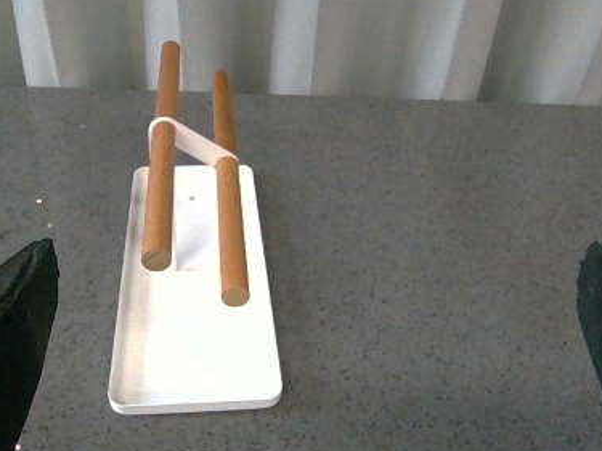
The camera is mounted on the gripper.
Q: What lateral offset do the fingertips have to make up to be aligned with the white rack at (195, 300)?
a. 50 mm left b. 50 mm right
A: a
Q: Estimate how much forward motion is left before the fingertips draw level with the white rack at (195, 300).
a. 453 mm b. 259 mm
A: b
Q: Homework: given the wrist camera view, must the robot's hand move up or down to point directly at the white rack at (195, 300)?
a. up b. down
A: b
